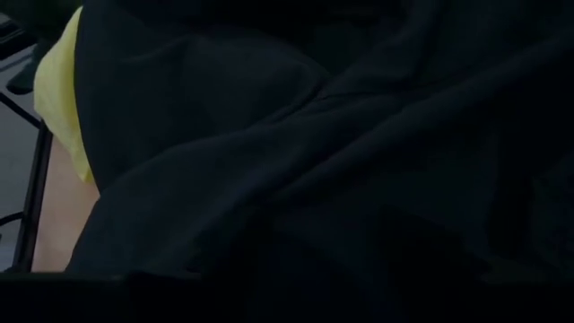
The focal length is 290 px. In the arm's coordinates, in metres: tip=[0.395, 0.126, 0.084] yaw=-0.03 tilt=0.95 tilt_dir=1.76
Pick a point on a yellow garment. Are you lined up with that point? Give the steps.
Yellow garment: pixel (55, 94)
Going straight down, the gripper lands at: (316, 212)
Offset right in the picture ≈ -0.187 m
Offset up in the picture ≈ 0.110 m
Picture right, in the arm's axes = (cos(yaw), sin(yaw)) = (cos(-0.03), sin(-0.03)) = (1.000, -0.030)
Picture up, in the arm's axes = (-sin(yaw), cos(yaw)) = (0.030, 1.000)
Move = offset right × picture right + offset up × picture up = -0.187 × (1.000, -0.030) + 0.110 × (0.030, 1.000) = (-0.184, 0.116) m
Target = tip + move = (0.395, 0.126) + (-0.184, 0.116) = (0.211, 0.242) m
Distance to move = √((-0.184)² + 0.116²) = 0.218 m
Lined up (within 0.02 m)? 0.218 ≥ 0.02, so no
